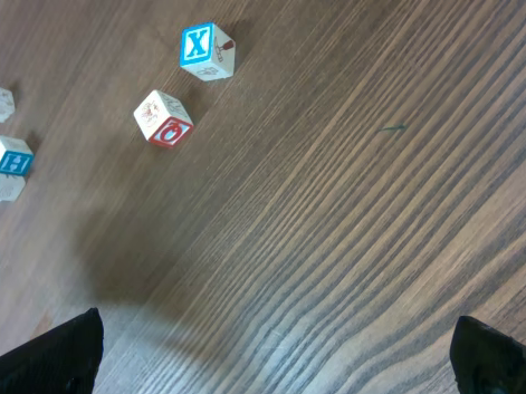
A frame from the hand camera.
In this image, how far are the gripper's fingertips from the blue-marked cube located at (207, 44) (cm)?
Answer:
22.8
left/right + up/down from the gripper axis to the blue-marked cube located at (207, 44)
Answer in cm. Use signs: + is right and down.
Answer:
(-5.2, -6.6)
